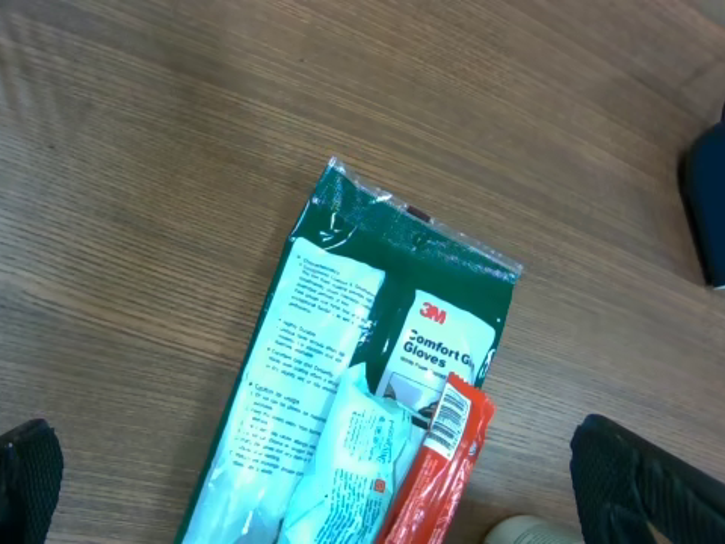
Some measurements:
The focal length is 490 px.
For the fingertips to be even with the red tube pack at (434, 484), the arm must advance 3.3 inches.
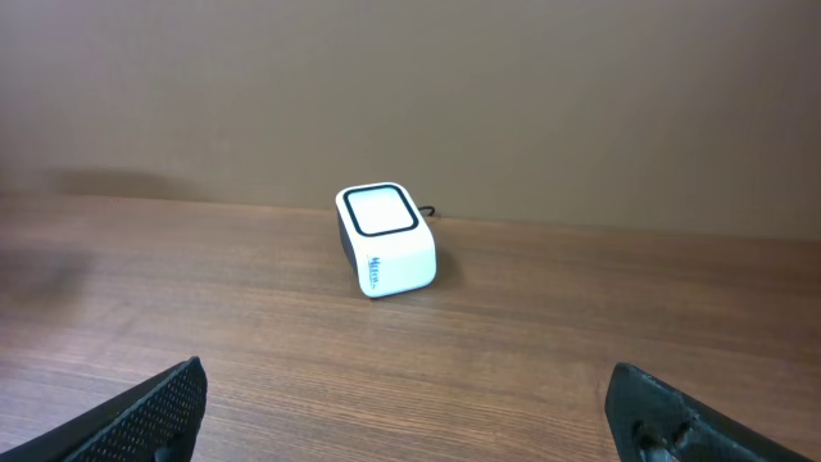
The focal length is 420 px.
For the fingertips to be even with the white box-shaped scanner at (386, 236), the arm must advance 13.0 inches.
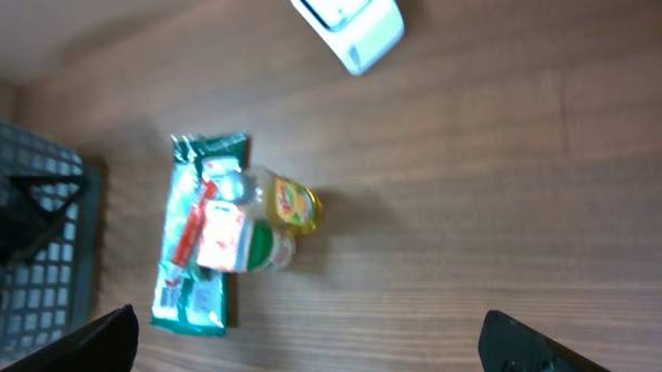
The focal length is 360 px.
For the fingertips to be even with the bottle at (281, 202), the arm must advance 10.4 inches.
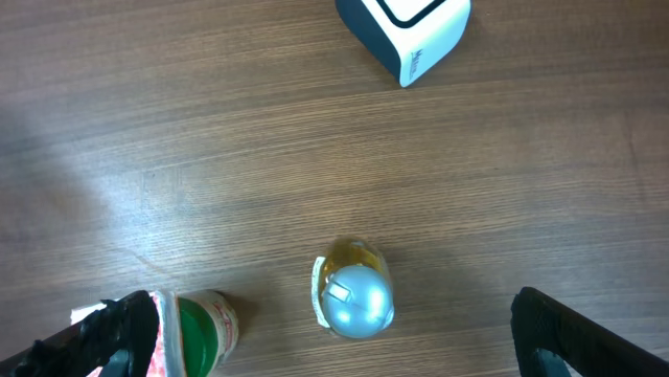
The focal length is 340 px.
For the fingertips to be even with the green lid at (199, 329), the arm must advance 3.4 inches.
